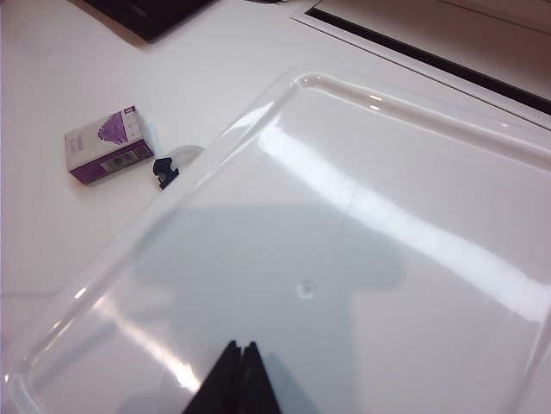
### How far left/right must the TCP travel to sit in line with the clip at column 164, row 169, in cm? No need to be exact.
10 cm left

### How far left/right must the TCP travel to sit in line with the box at column 108, row 145, in cm? No need to be exact.
15 cm left

### How far ahead, along the approach direction, is the clip at column 164, row 169 from the gripper fingers, in cm? No need to be exact.
25 cm

### what is distance of the box at column 108, row 145 to the camera
I need it in cm. No need to be exact.
36 cm

